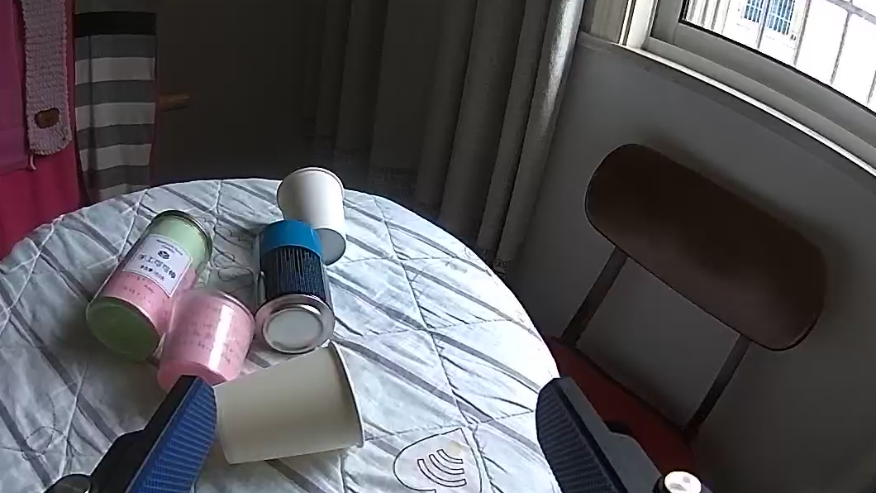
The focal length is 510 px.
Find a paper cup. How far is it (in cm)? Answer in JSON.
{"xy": [288, 409], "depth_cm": 28.9}
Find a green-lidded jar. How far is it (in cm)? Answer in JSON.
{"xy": [127, 315], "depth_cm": 34.4}
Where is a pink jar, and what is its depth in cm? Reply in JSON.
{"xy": [210, 330], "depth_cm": 33.7}
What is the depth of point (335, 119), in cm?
140.4
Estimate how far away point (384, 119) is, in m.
1.241
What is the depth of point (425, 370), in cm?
39.8
